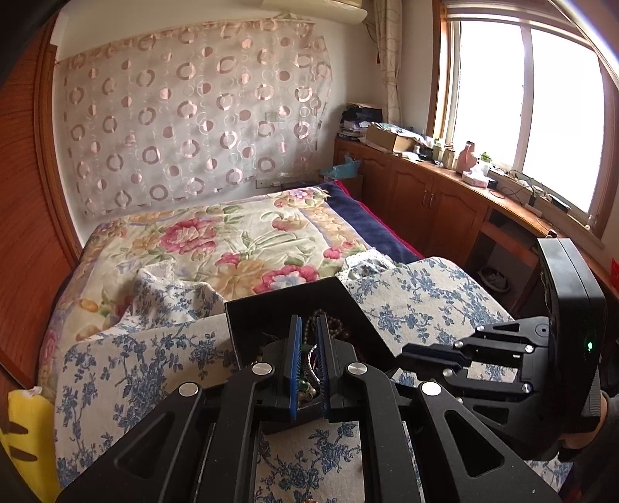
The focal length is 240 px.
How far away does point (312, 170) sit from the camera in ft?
6.798

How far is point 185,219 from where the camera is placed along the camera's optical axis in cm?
106.4

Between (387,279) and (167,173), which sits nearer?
(387,279)

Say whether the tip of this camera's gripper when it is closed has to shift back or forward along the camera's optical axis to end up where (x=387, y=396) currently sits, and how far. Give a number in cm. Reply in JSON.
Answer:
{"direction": "back", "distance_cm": 6.7}

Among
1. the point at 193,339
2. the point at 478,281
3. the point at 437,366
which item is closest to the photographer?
the point at 437,366

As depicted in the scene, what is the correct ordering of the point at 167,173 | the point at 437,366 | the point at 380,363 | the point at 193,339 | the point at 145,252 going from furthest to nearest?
the point at 167,173 > the point at 145,252 > the point at 193,339 > the point at 380,363 > the point at 437,366

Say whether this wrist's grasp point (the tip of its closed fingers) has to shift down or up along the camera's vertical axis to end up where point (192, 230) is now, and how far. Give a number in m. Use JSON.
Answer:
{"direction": "up", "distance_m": 0.186}

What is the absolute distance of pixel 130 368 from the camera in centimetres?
20.4

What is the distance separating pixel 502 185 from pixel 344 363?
1.670 m

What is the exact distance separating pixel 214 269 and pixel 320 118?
1.718 meters

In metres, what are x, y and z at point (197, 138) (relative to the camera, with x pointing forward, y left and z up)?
(1.514, 0.864, 0.968)

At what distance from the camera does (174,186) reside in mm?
1641

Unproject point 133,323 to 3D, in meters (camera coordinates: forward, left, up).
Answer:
(0.484, 0.459, -0.158)

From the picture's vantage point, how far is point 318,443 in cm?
17.1

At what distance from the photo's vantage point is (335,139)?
6.562 ft

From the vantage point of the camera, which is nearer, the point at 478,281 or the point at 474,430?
the point at 474,430

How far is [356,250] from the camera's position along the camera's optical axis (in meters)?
0.920

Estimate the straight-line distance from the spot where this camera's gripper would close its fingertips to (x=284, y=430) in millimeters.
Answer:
132

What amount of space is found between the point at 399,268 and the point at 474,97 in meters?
1.830

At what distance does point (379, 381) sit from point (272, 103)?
204.5cm

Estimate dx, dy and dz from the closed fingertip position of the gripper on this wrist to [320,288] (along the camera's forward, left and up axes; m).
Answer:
(0.137, -0.014, 0.006)

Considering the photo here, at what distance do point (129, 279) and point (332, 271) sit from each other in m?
0.747

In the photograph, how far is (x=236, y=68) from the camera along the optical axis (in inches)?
51.11

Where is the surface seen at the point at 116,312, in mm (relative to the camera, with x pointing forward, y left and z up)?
(573, 623, -159)

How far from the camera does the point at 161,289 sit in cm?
58.0

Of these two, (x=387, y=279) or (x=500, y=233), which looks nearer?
(x=387, y=279)

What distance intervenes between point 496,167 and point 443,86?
0.763 metres
